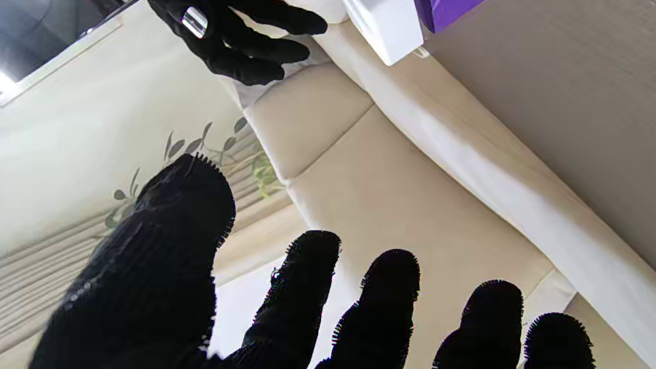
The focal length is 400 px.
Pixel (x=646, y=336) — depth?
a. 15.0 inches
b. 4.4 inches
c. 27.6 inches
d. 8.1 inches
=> a. 15.0 inches
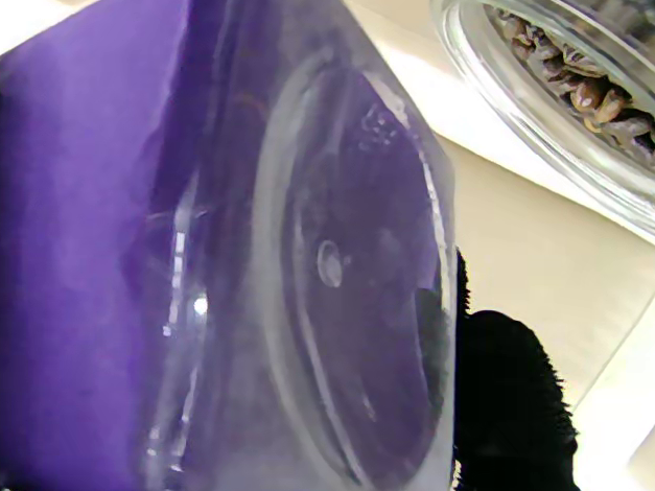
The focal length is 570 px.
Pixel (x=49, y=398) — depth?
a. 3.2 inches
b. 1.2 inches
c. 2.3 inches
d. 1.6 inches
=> c. 2.3 inches
